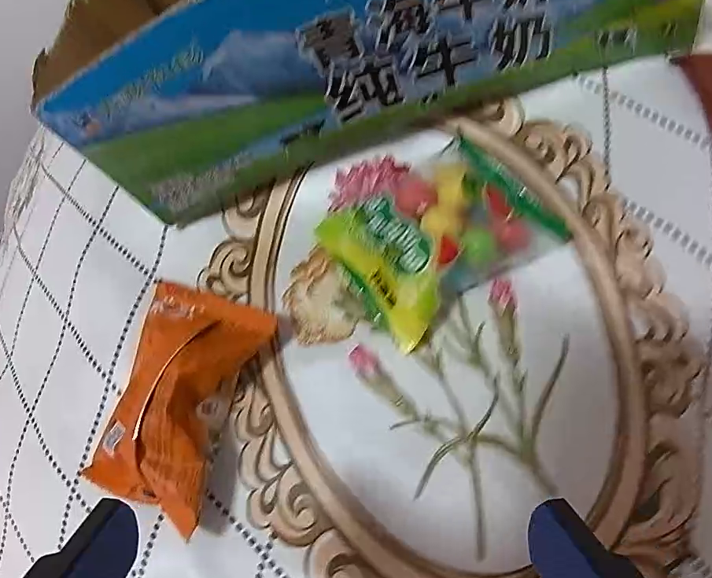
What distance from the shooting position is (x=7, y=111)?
106.5 cm

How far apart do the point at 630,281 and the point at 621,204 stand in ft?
0.12

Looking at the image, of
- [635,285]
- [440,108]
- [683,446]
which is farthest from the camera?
[440,108]

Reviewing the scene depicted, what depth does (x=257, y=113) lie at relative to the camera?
212mm

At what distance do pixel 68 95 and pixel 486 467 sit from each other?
22.7 centimetres

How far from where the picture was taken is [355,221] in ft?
0.72

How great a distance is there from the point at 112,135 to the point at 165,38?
2.12 inches

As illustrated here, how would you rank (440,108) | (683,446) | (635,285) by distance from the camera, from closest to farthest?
(683,446) < (635,285) < (440,108)

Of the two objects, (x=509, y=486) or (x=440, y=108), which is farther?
(x=440, y=108)

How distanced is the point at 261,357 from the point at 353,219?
75 millimetres

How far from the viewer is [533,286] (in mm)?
197

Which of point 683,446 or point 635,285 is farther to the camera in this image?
point 635,285

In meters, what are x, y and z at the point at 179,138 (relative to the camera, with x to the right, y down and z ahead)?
(-0.080, -0.072, 0.209)

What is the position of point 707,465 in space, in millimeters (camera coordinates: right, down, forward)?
(144, 64, 148)

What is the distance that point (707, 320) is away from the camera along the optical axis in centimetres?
16.7

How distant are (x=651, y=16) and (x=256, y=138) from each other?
8.77 inches

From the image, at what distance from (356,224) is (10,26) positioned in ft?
4.16

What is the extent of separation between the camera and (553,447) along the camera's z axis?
0.17 m

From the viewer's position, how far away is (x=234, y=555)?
183 mm

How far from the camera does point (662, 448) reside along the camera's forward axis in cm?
15.7

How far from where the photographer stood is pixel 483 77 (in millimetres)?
224

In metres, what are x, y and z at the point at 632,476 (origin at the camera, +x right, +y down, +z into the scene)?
(0.109, 0.068, 0.157)
